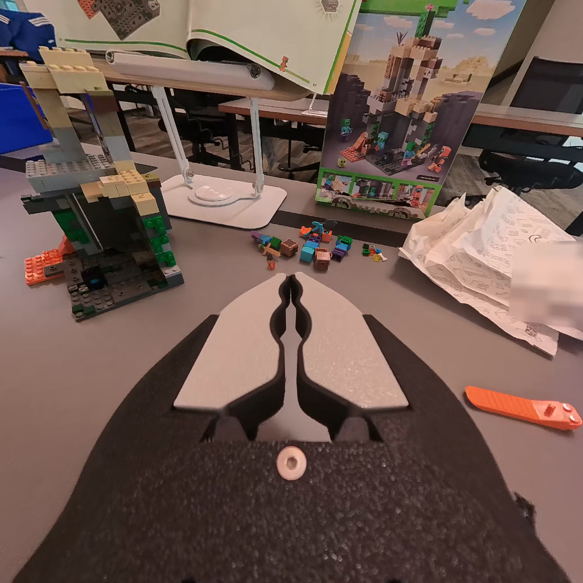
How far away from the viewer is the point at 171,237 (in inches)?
12.93

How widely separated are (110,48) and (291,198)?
0.963 ft

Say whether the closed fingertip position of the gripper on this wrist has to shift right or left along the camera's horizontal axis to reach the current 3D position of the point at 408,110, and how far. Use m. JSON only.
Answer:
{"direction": "right", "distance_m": 0.158}

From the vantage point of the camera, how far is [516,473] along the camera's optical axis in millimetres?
157

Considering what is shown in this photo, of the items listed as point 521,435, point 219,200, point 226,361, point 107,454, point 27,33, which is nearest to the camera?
point 107,454

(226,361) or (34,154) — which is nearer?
(226,361)

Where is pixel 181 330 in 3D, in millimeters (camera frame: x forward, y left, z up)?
(221, 100, -35)

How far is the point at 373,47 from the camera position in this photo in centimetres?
30.3

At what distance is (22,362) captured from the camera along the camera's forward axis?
0.620ft

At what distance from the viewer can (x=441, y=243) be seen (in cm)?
29.6

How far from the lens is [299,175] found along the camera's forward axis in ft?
8.272

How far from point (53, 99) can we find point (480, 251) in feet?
1.435

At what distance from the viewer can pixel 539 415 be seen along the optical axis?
0.584 ft

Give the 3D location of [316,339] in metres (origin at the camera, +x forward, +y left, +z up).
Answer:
(0.084, -0.009, -0.017)

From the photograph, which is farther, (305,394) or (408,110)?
(408,110)

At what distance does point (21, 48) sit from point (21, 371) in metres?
4.630

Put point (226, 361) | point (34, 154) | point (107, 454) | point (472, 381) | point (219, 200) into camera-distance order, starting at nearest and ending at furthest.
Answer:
point (107, 454) < point (226, 361) < point (472, 381) < point (219, 200) < point (34, 154)

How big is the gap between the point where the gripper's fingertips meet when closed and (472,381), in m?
0.180

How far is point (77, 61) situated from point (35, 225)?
23.6cm

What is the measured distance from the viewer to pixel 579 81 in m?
1.649

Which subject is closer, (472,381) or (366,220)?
(472,381)

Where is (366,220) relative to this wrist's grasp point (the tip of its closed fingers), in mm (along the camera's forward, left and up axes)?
(259, -123, 109)

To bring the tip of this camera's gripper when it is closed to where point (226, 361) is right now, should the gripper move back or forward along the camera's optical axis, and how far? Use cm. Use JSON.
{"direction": "back", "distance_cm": 6.8}

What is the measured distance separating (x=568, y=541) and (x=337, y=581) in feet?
0.653

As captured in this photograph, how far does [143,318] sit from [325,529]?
0.235m

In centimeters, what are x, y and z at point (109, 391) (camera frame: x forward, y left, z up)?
(17.8, 13.2, -7.3)

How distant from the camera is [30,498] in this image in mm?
134
